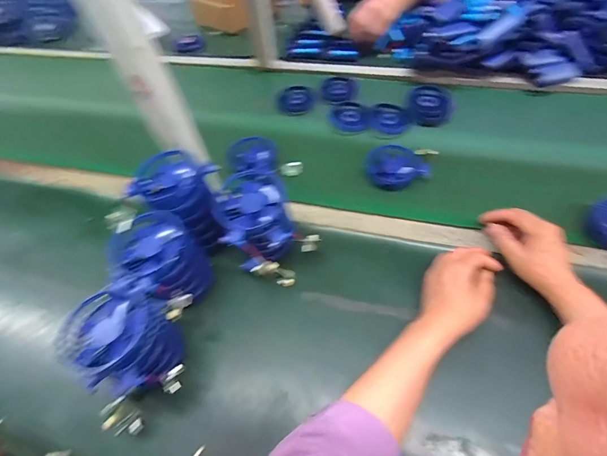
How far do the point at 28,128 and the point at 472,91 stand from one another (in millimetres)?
1008

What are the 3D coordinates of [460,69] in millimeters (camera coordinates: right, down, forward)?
(341, -343, 729)

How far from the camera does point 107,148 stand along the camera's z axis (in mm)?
696

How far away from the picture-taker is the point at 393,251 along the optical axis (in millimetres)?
493

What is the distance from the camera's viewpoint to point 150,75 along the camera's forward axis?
0.404m

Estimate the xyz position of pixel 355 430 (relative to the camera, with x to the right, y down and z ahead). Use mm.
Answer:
(51, 199, 329)

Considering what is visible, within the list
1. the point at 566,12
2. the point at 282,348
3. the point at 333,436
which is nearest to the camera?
the point at 333,436

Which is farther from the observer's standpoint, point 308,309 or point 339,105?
point 339,105

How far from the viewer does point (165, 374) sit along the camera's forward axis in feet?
1.259

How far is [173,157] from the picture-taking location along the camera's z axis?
47.2cm

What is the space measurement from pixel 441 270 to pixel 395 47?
1.972ft

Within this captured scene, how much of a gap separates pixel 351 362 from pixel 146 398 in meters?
0.262

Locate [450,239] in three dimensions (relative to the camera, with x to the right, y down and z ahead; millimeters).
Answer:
(224, 18, 510)

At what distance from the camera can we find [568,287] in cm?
41.1

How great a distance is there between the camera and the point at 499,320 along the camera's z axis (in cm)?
44.6

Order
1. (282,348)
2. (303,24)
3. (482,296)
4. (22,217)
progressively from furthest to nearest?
1. (303,24)
2. (22,217)
3. (282,348)
4. (482,296)

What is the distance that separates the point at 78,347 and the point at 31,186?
45.4 cm

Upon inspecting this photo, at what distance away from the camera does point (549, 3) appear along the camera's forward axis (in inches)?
27.93

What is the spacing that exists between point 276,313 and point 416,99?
1.697 ft

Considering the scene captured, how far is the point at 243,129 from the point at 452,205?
1.400 ft

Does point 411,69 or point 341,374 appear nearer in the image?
point 341,374

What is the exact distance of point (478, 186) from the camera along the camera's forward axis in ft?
1.836

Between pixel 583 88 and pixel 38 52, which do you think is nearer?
pixel 583 88
